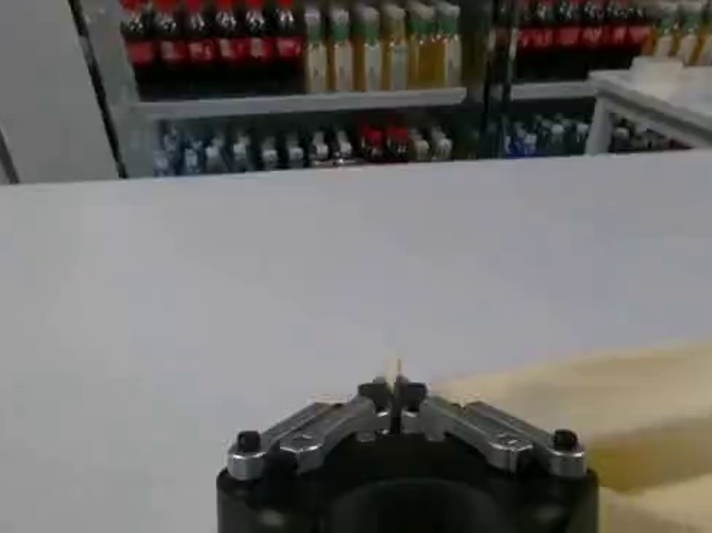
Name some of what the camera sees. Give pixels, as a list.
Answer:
- shirt (651, 412)

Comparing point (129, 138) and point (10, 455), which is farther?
point (129, 138)

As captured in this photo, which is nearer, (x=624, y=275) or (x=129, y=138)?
(x=624, y=275)

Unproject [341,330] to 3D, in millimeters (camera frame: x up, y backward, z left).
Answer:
(-45, -334, 10)

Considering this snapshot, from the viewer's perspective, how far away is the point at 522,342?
32.0 cm

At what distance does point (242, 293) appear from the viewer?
1.232 feet

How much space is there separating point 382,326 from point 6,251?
356mm

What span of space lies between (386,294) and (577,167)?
378 mm

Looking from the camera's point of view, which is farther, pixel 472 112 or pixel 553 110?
pixel 553 110

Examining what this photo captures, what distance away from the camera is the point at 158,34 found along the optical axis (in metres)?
1.17

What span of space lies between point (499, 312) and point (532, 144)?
120.8 centimetres

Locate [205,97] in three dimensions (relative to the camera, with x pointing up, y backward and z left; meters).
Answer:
(0.430, -1.228, 0.384)

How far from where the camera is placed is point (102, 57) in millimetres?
1105

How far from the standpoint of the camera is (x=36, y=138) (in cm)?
179.2

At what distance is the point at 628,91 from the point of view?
103.3 centimetres

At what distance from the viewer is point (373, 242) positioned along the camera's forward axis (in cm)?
44.2

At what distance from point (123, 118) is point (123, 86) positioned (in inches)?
3.00

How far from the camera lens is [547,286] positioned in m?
0.38
